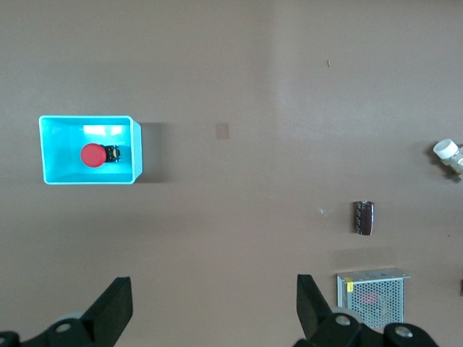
Distance from the red button @ <92, 153> to the white-capped fitting @ <445, 148>?
~24.1 in

For a two-finger grasp, how wide is the red button @ <92, 153>?
~1.5 in

Compute the depth of the red button @ <92, 153> in camera coordinates.
~17.0 in

depth from camera for the white-capped fitting @ <445, 148>
~20.0 in

